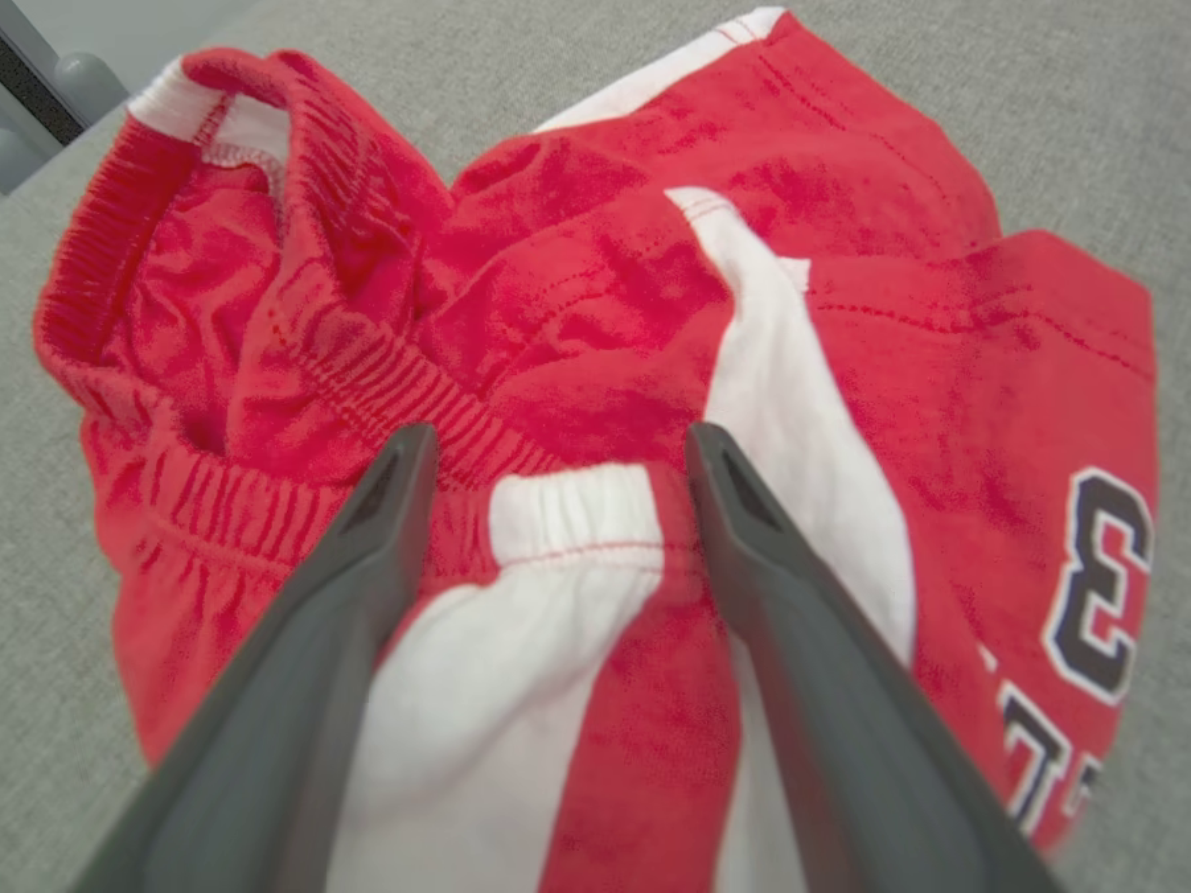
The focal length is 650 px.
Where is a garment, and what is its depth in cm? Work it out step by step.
Pixel: (723, 256)
Edges: (96, 499), (1152, 420)
Apparent span = sqrt((1152 - 96)^2 + (499 - 420)^2) = 1059 px
Actual span: about 20.5 cm
Depth = focal length * actual span / apparent span = 650 * 20.5 / 1059 = 12.6 cm
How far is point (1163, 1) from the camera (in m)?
0.18
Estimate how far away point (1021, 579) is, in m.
0.10
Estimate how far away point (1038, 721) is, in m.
0.09
